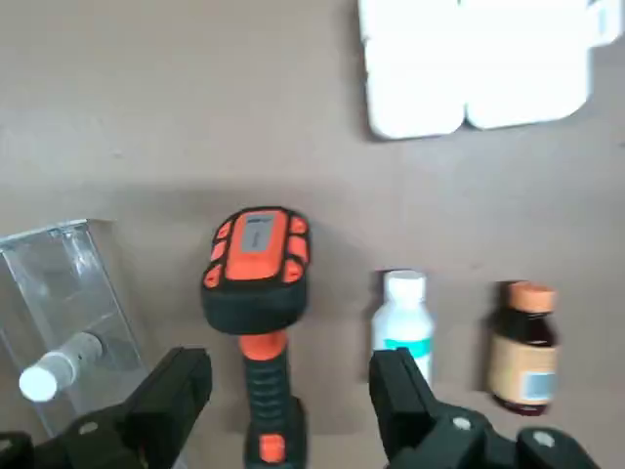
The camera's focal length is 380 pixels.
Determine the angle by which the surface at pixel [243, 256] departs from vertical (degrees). 29 degrees.
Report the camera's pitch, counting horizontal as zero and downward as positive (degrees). 81 degrees.
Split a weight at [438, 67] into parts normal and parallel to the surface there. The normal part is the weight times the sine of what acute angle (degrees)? 76 degrees.
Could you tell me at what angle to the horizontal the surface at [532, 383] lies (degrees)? 16 degrees.
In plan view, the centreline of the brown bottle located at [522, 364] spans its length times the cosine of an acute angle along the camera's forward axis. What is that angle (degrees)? 3 degrees.
